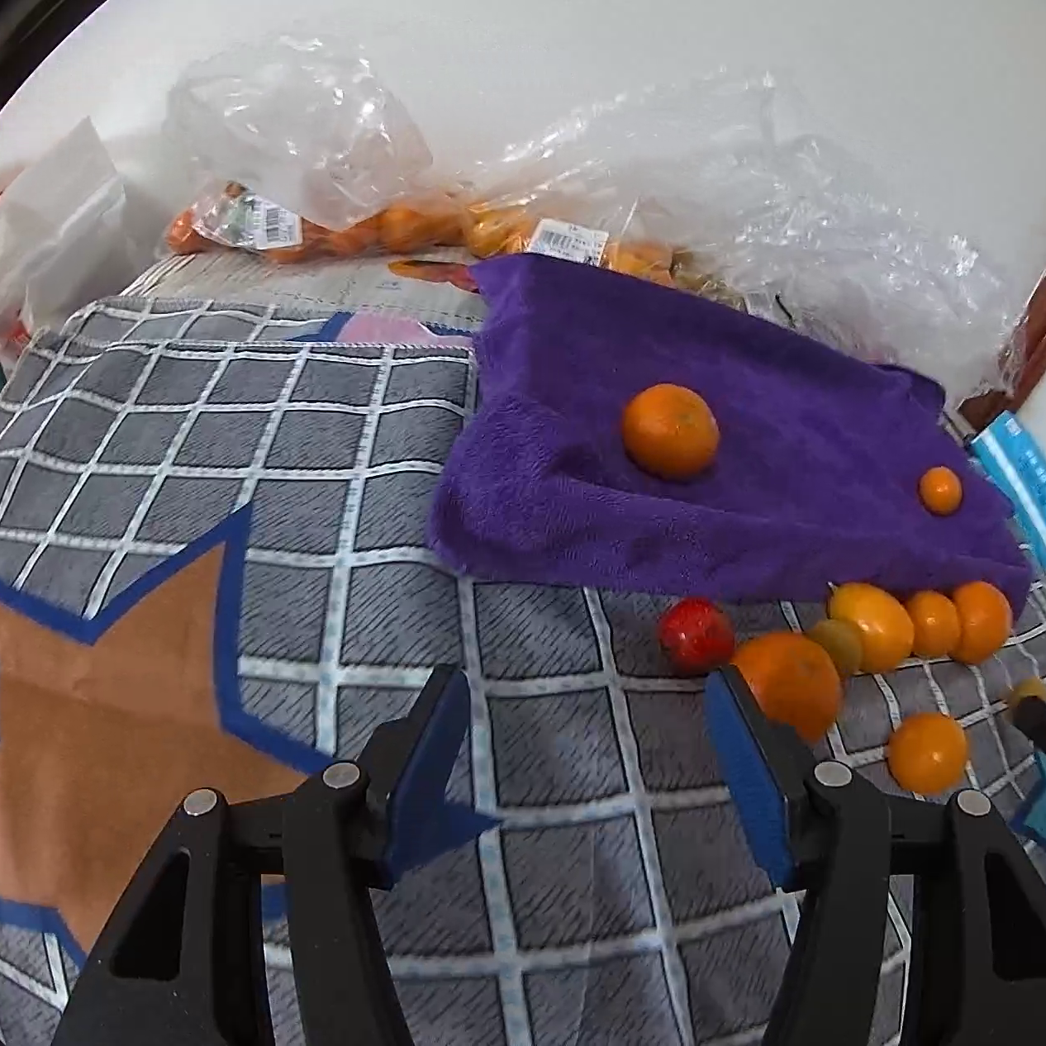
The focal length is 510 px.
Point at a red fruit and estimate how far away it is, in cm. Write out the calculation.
Position in the image: (696, 634)
Edges: (665, 650), (728, 619)
Span in the image = sqrt((728 - 665)**2 + (650 - 619)**2) = 70 px
True span ~ 2.2 cm
Distance = focal length * true span / span in the image = 510 * 2.2 / 70 = 16.0 cm
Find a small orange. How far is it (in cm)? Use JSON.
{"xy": [792, 678], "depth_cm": 13.9}
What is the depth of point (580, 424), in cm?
21.5
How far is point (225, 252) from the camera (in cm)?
25.0
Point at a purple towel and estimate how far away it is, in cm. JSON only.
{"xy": [805, 499], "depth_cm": 24.5}
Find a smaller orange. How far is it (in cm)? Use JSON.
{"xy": [934, 615], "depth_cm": 19.2}
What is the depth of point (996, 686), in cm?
21.0
